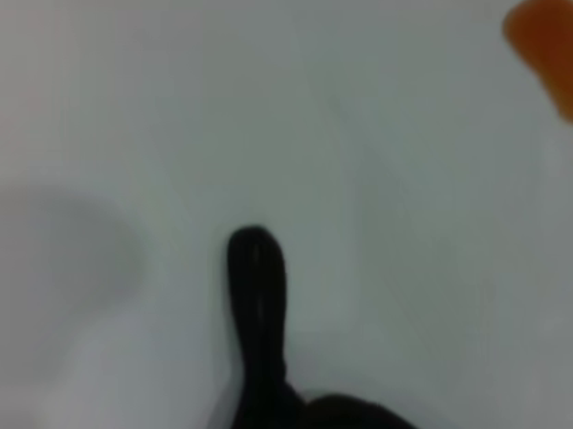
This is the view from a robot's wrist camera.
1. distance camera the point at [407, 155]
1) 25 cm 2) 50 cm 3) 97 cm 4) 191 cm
1)
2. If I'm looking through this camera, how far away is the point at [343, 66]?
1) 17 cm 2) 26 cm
2)
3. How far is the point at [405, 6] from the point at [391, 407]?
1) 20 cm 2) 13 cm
2)
